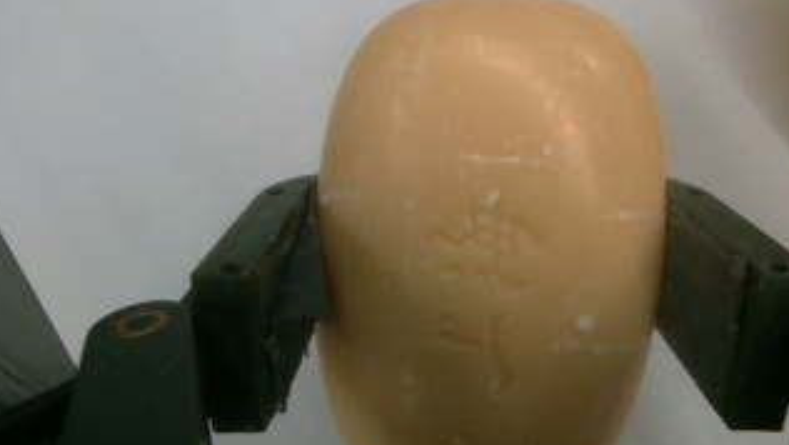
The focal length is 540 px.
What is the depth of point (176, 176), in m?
0.15
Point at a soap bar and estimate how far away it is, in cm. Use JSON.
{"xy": [490, 208], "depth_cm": 7.5}
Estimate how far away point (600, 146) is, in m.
0.08
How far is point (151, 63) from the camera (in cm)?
15.3
